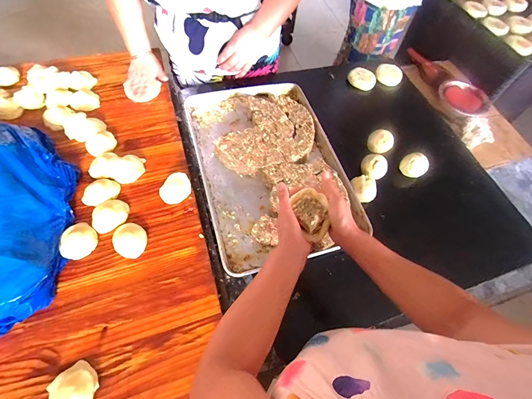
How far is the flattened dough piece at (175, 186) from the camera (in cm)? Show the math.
Opposite edges: (159, 189), (191, 189)
Actual size ≈ 8.6 cm
Size in the image = 191 - 159 = 32 px
Focal length ≈ 280 px
Depth = focal length · actual size / size in the image = 280 · 8.6 / 32 = 75.2 cm
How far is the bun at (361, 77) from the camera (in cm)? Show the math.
Opposite edges: (348, 72), (375, 85)
Actual size ≈ 11.4 cm
Size in the image = √((375 - 348)² + (85 - 72)²) = 30 px
Depth = focal length · actual size / size in the image = 280 · 11.4 / 30 = 106.4 cm
